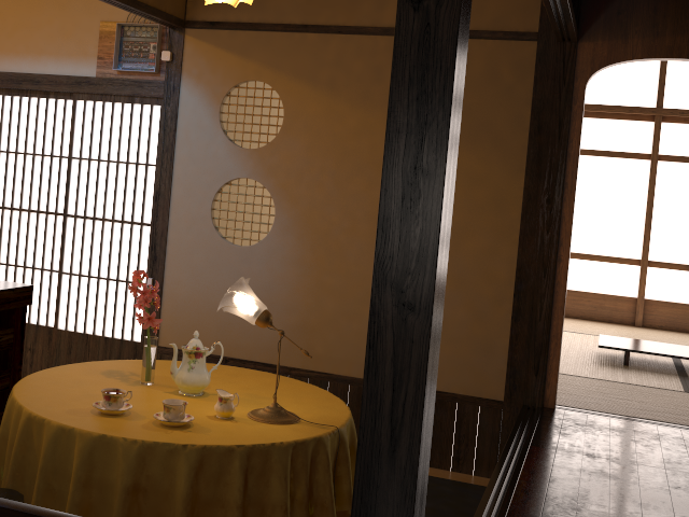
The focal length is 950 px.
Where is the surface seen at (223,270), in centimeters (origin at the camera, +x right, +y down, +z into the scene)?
(-75, 8, 586)

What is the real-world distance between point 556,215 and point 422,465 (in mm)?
3862

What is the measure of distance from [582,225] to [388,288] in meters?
12.3

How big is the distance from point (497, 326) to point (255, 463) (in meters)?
2.53

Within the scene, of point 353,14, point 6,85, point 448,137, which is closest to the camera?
point 448,137

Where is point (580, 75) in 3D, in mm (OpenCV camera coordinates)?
(1281, -994, 5239)

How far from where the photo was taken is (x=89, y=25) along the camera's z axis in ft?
19.7

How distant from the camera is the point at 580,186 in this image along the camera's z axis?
1340cm

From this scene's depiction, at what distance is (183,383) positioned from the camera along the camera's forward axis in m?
3.72

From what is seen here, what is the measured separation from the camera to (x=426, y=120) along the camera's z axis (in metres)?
1.55

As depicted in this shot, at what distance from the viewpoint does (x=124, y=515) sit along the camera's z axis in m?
3.07

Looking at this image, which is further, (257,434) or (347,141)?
(347,141)

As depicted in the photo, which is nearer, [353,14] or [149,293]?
[149,293]

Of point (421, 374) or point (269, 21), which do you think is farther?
point (269, 21)

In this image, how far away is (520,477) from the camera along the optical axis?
4.04m

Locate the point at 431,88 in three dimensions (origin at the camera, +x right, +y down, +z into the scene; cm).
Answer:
(14, -28, 155)

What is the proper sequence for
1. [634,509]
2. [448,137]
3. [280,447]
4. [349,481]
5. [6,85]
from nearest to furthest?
[448,137]
[280,447]
[349,481]
[634,509]
[6,85]

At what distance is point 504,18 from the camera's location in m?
5.32

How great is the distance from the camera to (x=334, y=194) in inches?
222

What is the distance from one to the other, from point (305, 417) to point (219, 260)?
240 cm

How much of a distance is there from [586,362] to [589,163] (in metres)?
6.88

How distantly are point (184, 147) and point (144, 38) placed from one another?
29.4 inches

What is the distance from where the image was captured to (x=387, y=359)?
1594mm
